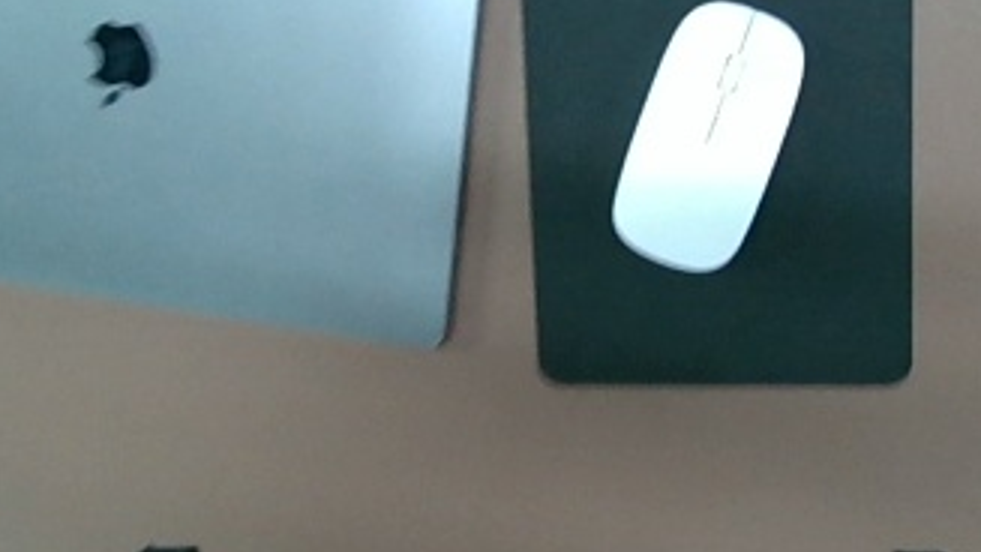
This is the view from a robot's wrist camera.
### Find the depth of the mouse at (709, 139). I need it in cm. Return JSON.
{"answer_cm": 48.9}

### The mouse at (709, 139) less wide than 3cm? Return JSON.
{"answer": false}

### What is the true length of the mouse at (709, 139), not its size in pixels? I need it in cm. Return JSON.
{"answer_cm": 11.6}

